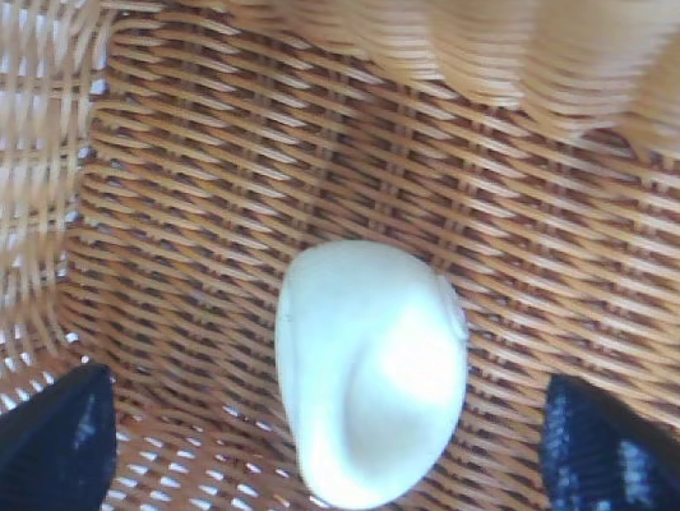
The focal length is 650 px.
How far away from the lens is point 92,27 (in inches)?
7.56

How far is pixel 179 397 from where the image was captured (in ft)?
0.692

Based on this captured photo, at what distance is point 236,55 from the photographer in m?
0.188

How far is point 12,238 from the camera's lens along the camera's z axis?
7.97 inches

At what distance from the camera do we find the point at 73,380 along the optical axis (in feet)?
0.356

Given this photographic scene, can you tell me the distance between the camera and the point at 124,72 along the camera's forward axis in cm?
19.7

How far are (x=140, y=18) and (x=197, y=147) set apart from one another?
41 mm

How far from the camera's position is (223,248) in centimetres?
19.7

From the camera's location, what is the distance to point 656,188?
165 millimetres

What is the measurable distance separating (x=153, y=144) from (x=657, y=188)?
0.462ft

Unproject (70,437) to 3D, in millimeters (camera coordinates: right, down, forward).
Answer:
(-41, 28, 101)

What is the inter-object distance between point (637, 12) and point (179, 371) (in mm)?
160

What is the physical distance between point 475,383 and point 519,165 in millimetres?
61

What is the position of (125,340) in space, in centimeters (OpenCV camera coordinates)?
(-6.9, 2.7, 21.1)

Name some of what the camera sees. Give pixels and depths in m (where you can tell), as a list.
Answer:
- pastry (371, 368)
- weave (223, 198): 0.197 m
